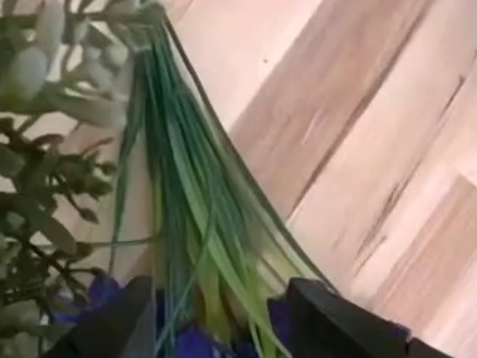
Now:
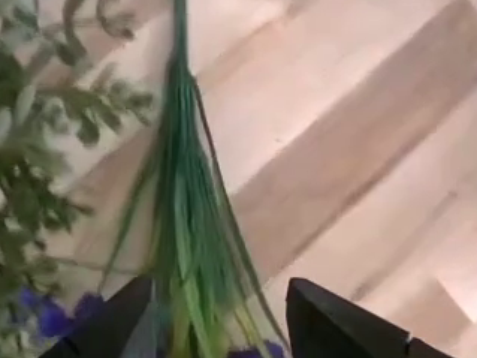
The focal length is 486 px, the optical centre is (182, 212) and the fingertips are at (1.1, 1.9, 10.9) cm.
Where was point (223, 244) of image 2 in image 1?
[235, 186]
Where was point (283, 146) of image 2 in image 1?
[273, 64]
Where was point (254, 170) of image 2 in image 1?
[248, 97]
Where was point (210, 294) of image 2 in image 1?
[236, 244]
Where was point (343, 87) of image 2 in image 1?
out of view
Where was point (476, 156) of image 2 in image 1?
[476, 32]
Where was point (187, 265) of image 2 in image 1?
[204, 220]
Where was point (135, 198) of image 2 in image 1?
[125, 160]
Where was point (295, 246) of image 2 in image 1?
[310, 170]
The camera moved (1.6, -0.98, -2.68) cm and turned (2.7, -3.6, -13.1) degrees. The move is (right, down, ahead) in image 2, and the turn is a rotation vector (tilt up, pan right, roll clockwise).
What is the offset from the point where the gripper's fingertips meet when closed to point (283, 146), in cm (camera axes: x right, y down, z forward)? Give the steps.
Match in image 1: (273, 64)
Lens distortion: small
Corrected for the turn = (273, 64) rotated by (-2.7, 3.6, 13.1) degrees = (332, 114)
Parallax in x = 332 − 283 = 49 px
Pixels from centre = 332 − 182 = 150 px
Depth = (focal length × move right − pixels from centre × move ahead) / parallax = (486 × 1.6 − 150 × (-2.68)) / 49 = (777.6 − (-402)) / 49 = 1179.6 / 49 = 24.1 cm
Right of the camera = (x − centre x) × depth / focal length = (283 − 182) × 24.1 / 486 = 5.0 cm
Down from the camera = (y − centre y) × depth / focal length = (146 − 212) × 24.1 / 486 = -3.3 cm
Offset = (right, down, depth) − fingertips = (5.0, -3.3, 24.1) − (1.1, 1.9, 10.9) = (3.9, -5.2, 13.2) cm
Between the fingers? no
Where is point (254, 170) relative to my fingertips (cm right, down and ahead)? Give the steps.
Match in image 1: (248, 97)
Lens distortion: small
Corrected for the turn = (248, 97) rotated by (-2.7, 3.6, 13.1) degrees = (300, 141)
Parallax in x = 300 − 254 = 46 px
Pixels from centre = 300 − 182 = 118 px
Depth = (focal length × move right − pixels from centre × move ahead) / parallax = (486 × 1.6 − 118 × (-2.68)) / 46 = (777.6 − (-316.24)) / 46 = 1093.84 / 46 = 23.8 cm
Right of the camera = (x − centre x) × depth / focal length = (254 − 182) × 23.8 / 486 = 3.5 cm
Down from the camera = (y − centre y) × depth / focal length = (170 − 212) × 23.8 / 486 = -2.1 cm
Offset = (right, down, depth) − fingertips = (3.5, -2.1, 23.8) − (1.1, 1.9, 10.9) = (2.4, -4.0, 12.9) cm
Between the fingers? no
